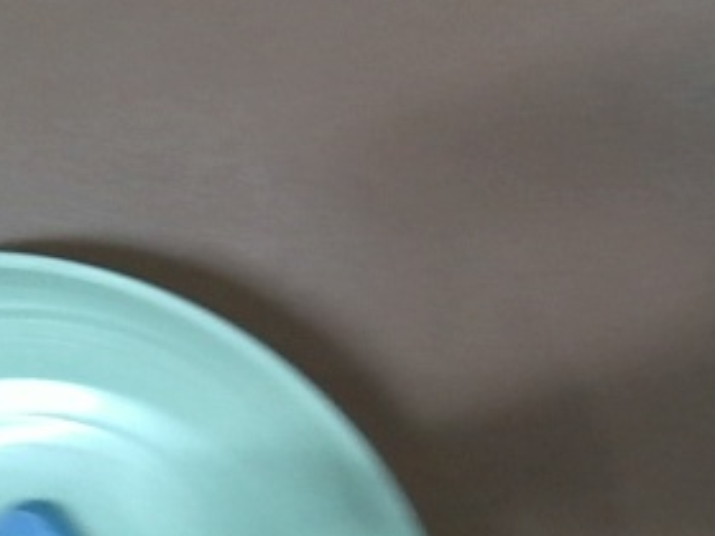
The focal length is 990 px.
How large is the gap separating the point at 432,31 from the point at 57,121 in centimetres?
8.8

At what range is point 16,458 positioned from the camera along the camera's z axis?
23.1cm

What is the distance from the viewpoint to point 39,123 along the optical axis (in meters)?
0.231

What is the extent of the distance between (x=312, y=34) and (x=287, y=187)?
3.5 cm

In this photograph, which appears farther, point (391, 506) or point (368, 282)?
point (368, 282)

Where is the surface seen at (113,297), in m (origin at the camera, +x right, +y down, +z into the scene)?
(-0.051, 0.006, 0.209)

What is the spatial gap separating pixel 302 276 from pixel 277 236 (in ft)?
0.036

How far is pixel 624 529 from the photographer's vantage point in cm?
22.6

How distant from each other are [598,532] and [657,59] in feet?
0.358

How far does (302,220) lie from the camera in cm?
22.8

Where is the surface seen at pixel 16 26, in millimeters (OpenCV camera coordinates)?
(-78, -55, 231)

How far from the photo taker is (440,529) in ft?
0.752

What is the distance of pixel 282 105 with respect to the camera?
0.745 feet

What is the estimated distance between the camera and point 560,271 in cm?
22.4

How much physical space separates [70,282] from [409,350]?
76 mm

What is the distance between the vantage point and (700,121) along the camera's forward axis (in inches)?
8.68

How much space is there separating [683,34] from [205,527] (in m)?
0.156

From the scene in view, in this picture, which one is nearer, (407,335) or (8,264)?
(8,264)

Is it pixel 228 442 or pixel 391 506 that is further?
pixel 228 442

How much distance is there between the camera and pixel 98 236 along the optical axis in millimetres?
231

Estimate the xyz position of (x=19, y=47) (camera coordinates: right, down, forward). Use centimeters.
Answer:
(-7.7, -5.1, 23.1)
